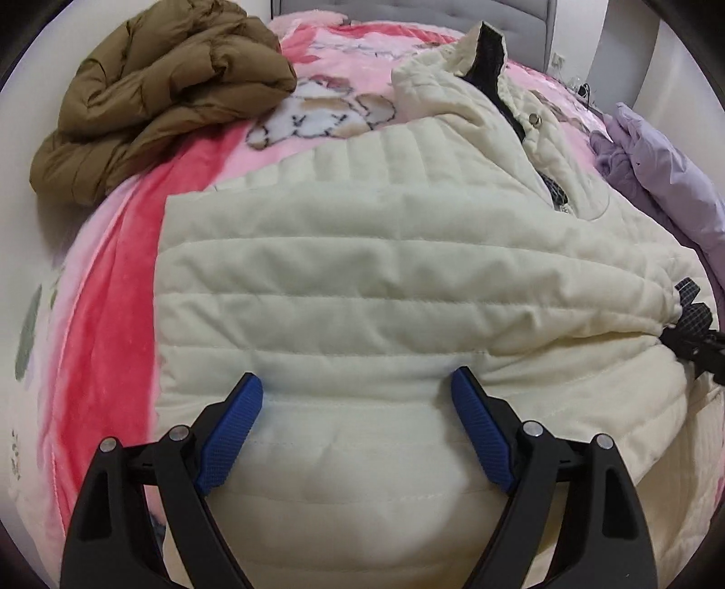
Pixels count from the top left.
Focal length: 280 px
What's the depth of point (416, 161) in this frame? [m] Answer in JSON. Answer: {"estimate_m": 0.152}
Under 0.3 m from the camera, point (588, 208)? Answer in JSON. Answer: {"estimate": true}
